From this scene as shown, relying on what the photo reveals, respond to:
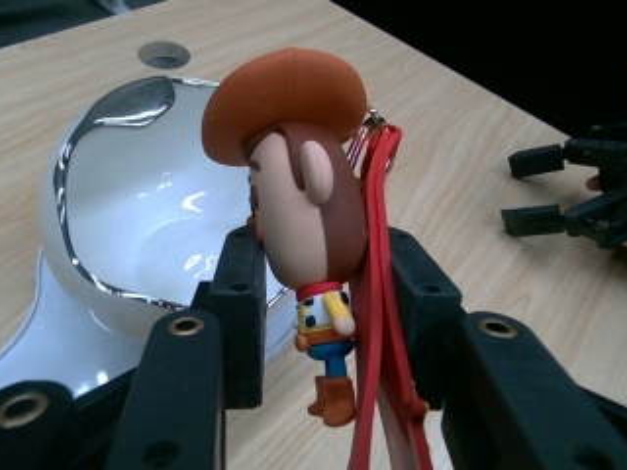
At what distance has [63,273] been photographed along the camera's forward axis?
16.5cm

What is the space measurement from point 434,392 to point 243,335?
0.121 feet

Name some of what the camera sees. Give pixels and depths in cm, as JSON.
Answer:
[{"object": "shiny white bowl", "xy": [69, 243], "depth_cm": 15.3}, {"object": "red strap", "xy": [379, 294], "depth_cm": 8.6}]

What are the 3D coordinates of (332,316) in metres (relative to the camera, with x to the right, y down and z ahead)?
(0.003, 0.016, 0.085)

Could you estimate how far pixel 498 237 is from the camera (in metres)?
0.351

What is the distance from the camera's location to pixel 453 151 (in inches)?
16.07

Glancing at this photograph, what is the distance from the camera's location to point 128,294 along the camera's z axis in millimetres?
153

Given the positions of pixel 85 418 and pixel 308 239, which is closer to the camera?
pixel 85 418

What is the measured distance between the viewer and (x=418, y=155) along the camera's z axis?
0.392m

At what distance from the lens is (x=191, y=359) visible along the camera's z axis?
0.062m

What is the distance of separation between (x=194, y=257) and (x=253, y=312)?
0.600 ft

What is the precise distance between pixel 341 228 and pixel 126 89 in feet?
0.460

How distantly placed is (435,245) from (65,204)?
0.257 meters

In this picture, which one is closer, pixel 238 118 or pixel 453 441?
pixel 453 441

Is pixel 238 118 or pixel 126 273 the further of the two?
pixel 126 273

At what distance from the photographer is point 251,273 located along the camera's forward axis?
8.2 centimetres

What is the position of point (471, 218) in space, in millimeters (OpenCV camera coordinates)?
(127, -14, 358)

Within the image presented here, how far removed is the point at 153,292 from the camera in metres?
0.232
